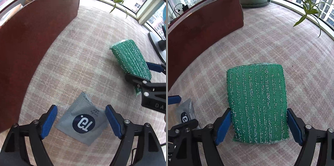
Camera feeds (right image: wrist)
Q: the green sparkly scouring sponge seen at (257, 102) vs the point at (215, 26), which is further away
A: The point at (215, 26)
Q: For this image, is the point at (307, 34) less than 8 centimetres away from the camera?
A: No
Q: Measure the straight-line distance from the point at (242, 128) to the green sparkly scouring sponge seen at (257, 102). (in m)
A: 0.038 metres
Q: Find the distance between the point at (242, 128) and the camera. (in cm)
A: 9.5 centimetres
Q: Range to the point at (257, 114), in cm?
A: 9.8 centimetres
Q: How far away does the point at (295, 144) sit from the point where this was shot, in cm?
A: 10.1 centimetres
